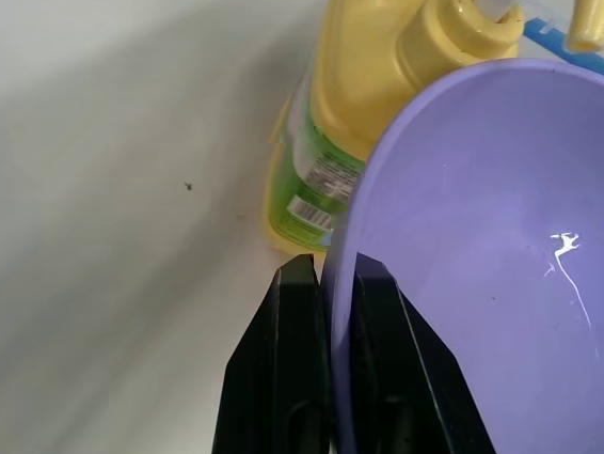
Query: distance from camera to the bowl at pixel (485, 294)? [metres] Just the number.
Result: 0.133
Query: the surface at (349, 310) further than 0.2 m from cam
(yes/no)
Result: No.
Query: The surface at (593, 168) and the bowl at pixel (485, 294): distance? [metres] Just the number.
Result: 0.053
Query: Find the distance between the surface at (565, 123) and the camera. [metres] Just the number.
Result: 0.121
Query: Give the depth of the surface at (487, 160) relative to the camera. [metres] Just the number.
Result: 0.126
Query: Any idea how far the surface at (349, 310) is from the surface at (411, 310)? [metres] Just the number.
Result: 0.010
